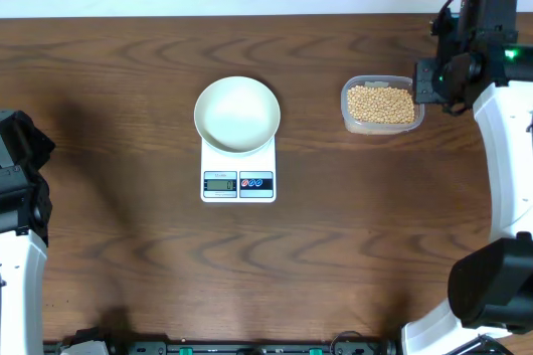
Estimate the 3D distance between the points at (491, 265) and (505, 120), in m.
0.155
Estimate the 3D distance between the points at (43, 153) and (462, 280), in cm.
56.8
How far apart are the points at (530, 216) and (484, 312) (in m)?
0.107
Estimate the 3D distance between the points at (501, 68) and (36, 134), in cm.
60.6
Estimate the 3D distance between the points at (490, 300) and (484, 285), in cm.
1.9
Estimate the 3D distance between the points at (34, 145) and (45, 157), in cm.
2.5
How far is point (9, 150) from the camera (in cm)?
53.4
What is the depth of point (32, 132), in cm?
68.0
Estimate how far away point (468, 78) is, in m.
0.524
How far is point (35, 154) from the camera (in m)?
0.673
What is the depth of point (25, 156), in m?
0.564
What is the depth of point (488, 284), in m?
0.435
